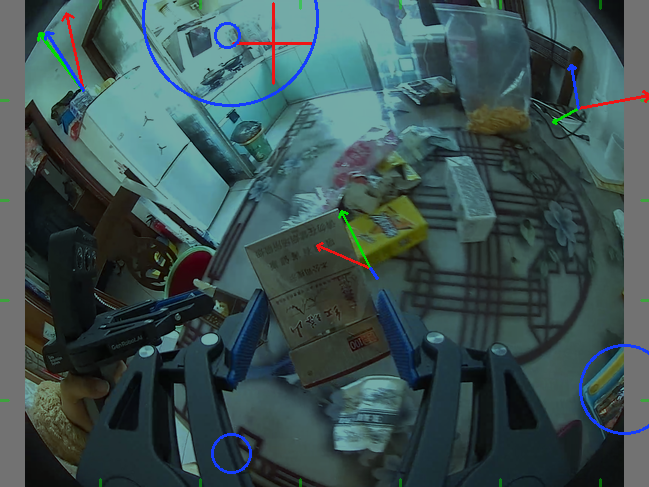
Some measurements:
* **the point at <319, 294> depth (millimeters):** 118
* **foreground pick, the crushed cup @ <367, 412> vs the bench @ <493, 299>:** crushed cup
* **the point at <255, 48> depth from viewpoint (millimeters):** 2182
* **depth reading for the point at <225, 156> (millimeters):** 1803
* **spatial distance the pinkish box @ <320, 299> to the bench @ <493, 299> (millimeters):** 224
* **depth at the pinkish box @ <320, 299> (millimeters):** 118
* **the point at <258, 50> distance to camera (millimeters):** 2189
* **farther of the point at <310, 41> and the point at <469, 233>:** point at <310, 41>
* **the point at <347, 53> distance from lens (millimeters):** 1862
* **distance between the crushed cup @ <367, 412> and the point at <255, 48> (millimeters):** 3421
